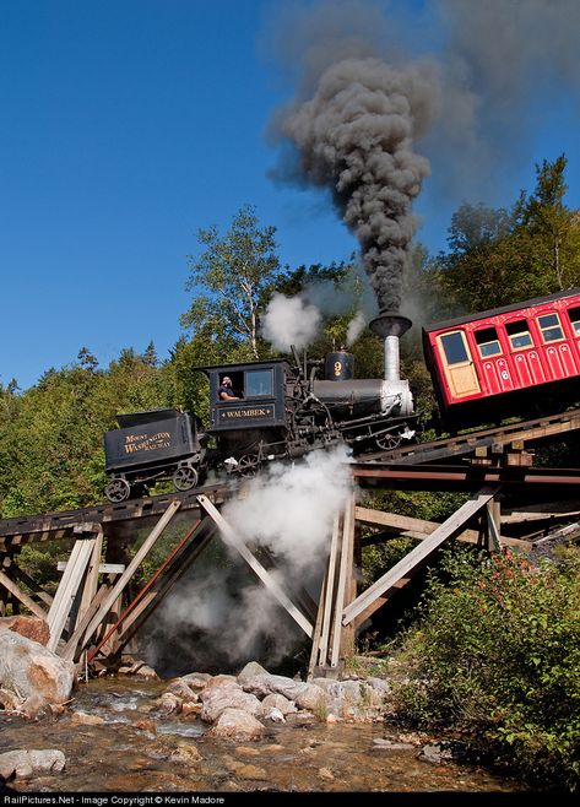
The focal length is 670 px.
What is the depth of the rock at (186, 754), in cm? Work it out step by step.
Opposite edges: (169, 758), (202, 758)
Actual size ≈ 37.1 cm
Apparent size = 202 − 169 = 33 px
Distance from the camera = focal length × actual size ÷ apparent size = 670 × 37.1 ÷ 33 = 753.2 cm
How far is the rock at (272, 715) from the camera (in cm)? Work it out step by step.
Opposite edges: (262, 713), (285, 717)
Actual size ≈ 31.4 cm
Apparent size = √((285 − 262)² + (717 − 713)²) = 23 px
Distance from the camera = focal length × actual size ÷ apparent size = 670 × 31.4 ÷ 23 = 914.7 cm
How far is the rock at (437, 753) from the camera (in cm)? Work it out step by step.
Opposite edges: (418, 754), (452, 755)
Actual size ≈ 36.5 cm
Apparent size = √((452 − 418)² + (755 − 754)²) = 34 px
Distance from the camera = focal length × actual size ÷ apparent size = 670 × 36.5 ÷ 34 = 719.3 cm
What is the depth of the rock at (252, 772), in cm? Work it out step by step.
Opposite edges: (234, 770), (266, 773)
Actual size ≈ 34.3 cm
Apparent size = √((266 − 234)² + (773 − 770)²) = 32 px
Distance from the camera = focal length × actual size ÷ apparent size = 670 × 34.3 ÷ 32 = 718.2 cm
